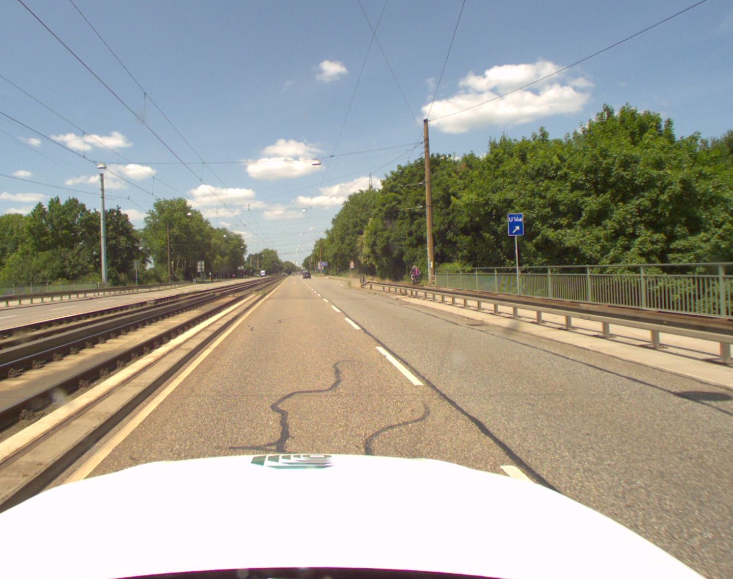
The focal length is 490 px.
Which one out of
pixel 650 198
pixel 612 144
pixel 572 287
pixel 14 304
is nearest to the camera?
pixel 572 287

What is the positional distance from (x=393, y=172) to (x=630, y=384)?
4892 cm

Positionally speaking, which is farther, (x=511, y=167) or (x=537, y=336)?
(x=511, y=167)

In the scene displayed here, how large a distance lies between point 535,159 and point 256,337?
763 inches

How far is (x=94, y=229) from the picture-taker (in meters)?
51.4

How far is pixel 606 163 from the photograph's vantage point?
2135 centimetres

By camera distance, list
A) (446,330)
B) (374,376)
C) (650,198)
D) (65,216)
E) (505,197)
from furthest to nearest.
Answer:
(65,216) > (505,197) > (650,198) > (446,330) > (374,376)

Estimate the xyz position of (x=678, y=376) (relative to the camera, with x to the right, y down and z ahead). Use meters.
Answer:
(4.03, 1.12, 7.42)

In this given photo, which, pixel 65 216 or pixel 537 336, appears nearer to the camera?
pixel 537 336

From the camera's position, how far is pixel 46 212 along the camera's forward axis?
49.0 m

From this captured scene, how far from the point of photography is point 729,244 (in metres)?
20.5

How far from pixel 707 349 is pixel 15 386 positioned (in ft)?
34.5

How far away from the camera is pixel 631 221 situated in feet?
70.1

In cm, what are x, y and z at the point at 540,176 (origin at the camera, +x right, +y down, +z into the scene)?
(763, -510, 2387)

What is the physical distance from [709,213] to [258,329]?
18.9 meters

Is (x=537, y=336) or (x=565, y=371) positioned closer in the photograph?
(x=565, y=371)

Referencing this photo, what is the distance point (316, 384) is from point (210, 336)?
4.64m

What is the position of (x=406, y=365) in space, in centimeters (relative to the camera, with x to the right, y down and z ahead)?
(54, 115, 791)

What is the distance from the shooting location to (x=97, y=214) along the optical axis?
51.7m

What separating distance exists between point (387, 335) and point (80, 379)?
675 cm

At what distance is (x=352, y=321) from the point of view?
14380 millimetres

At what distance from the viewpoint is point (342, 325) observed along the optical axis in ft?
43.8

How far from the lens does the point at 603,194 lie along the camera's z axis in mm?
21277
